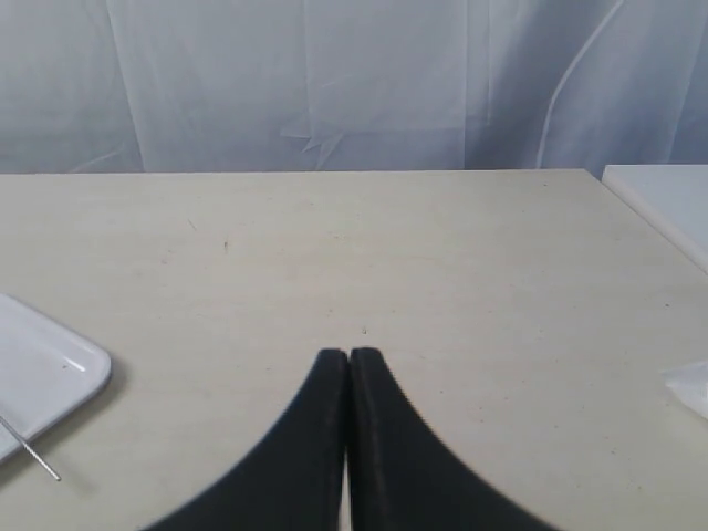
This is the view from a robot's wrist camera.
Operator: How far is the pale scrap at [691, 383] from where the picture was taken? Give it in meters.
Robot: Looks like 0.368 m.
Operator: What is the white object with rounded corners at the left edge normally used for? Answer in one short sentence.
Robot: It is a tray, normally used for holding or carrying things.
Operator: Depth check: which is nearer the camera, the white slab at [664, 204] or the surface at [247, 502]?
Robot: The surface at [247, 502] is nearer.
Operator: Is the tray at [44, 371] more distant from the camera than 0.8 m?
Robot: No
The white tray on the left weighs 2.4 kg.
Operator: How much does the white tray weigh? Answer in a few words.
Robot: 2.4 kg
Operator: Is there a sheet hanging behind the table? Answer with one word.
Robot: Yes
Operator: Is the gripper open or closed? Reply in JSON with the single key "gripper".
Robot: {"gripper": "closed"}
